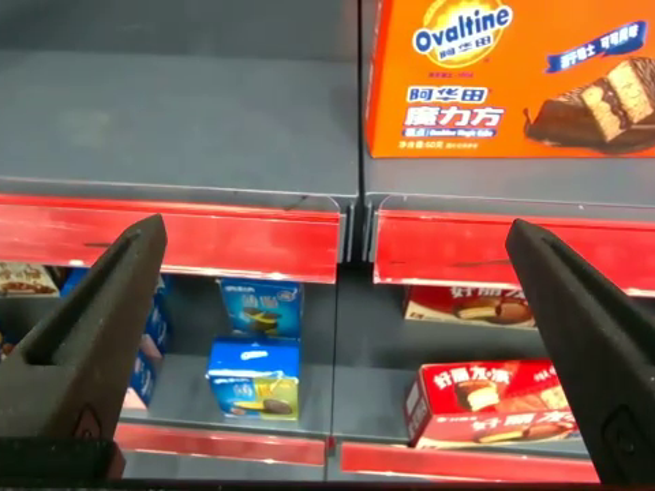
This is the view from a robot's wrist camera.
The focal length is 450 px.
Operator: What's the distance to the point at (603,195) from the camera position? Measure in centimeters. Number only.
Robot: 23.3
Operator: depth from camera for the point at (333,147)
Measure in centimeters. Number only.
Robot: 25.7
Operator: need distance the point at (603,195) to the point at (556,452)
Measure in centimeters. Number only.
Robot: 43.6
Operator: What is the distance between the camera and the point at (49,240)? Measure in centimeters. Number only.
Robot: 24.2
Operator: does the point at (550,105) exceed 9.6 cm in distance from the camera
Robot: Yep
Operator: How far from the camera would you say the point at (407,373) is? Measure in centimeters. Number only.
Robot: 60.7
